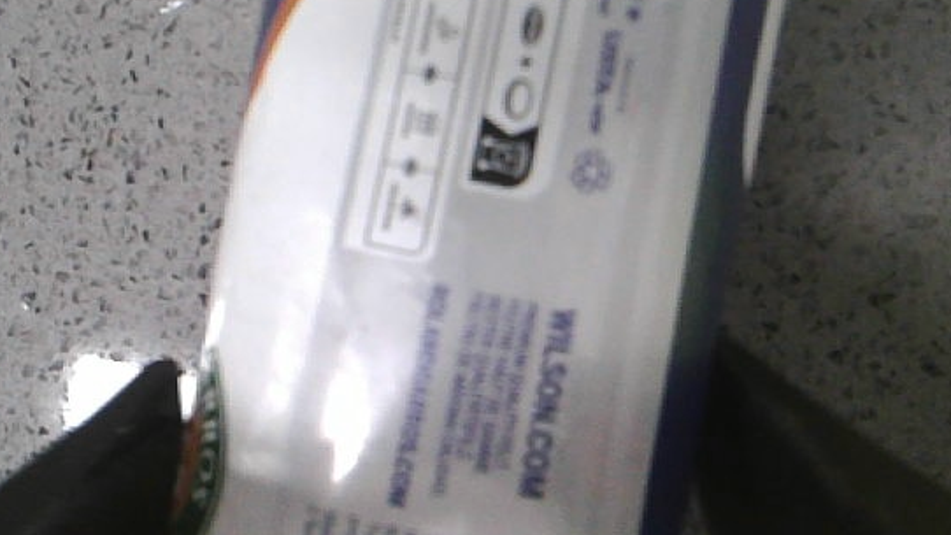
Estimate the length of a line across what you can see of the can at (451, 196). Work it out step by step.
Physical span ≈ 5.8 cm
Edges: (237, 158), (727, 245)
Span in the image = √((727 - 237)² + (245 - 158)²) = 498 px
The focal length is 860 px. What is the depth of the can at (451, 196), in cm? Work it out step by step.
Distance from the camera = focal length · physical span / span in the image = 860 · 5.8 / 498 = 10.0 cm
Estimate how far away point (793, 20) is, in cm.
16.0
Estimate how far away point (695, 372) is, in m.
0.098
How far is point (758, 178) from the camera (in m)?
0.158
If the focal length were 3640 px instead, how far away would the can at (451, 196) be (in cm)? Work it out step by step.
Distance from the camera = focal length · physical span / span in the image = 3640 · 5.8 / 498 = 42.4 cm
